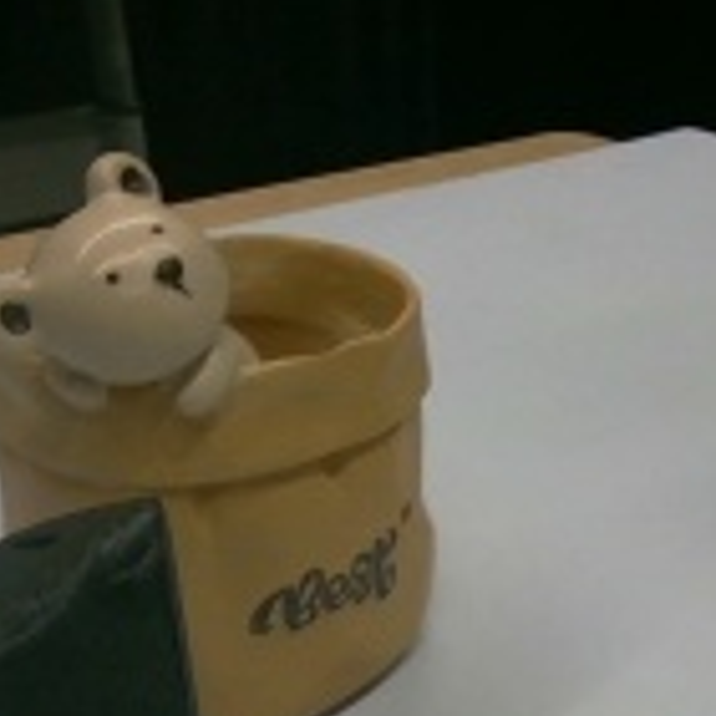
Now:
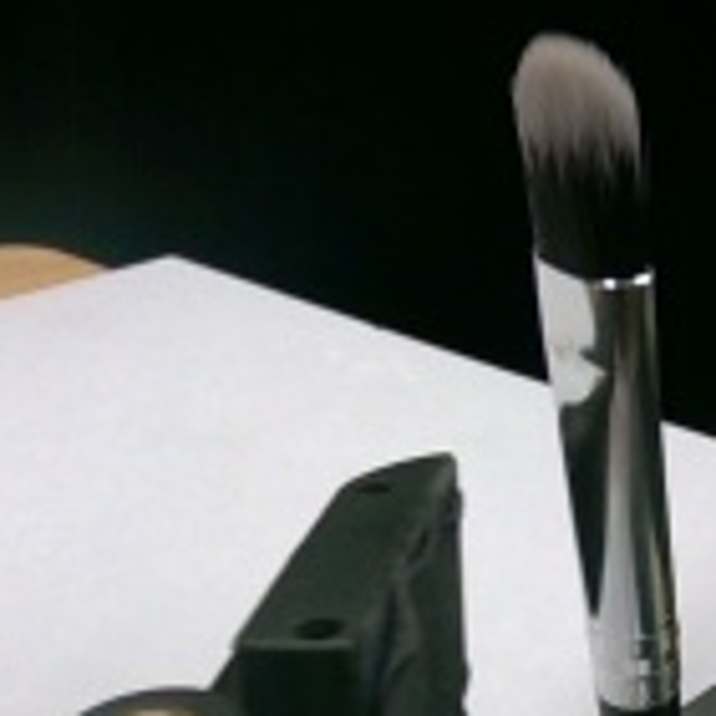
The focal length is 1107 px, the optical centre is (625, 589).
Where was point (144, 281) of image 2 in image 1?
[671, 143]
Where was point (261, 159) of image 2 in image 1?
[709, 85]
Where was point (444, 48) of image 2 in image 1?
out of view
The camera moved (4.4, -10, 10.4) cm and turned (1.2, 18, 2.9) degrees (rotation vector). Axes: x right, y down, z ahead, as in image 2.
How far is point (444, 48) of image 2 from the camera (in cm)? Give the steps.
Match in image 1: out of view, so can't triangulate
Depth ≈ 93.7 cm
